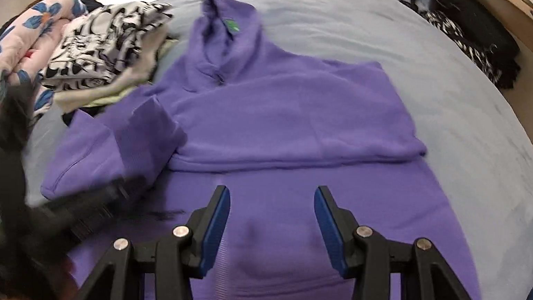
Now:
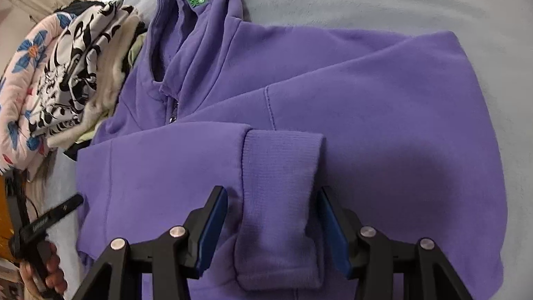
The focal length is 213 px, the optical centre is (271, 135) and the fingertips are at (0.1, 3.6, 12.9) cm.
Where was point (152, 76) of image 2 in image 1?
[206, 61]
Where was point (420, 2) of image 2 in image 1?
[371, 53]
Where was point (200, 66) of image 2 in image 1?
[248, 61]
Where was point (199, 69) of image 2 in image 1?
[247, 63]
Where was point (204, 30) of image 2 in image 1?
[248, 44]
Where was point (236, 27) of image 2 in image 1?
[270, 46]
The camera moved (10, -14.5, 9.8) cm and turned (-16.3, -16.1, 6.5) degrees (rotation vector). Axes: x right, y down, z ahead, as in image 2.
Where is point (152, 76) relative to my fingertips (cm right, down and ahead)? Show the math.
In image 1: (206, 61)
Lens distortion: too large to triangulate
Depth by eye ≈ 21.8 cm
Right of the camera ≈ -14.2 cm
Down from the camera ≈ -7.1 cm
Offset = (right, down, depth) − fingertips = (-14.2, -7.1, 21.8) − (0.1, 3.6, 12.9) = (-14.3, -10.7, 8.9) cm
Would the fingertips close on that exact spot? no
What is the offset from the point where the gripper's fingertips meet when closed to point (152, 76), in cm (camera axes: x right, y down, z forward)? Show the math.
In image 1: (206, 61)
Lens distortion: too large to triangulate
Depth by eye ≈ 21.9 cm
Right of the camera ≈ -14.2 cm
Down from the camera ≈ -7.1 cm
Offset = (right, down, depth) − fingertips = (-14.2, -7.1, 21.9) − (0.1, 3.6, 12.9) = (-14.3, -10.7, 9.0) cm
Would the fingertips close on that exact spot? no
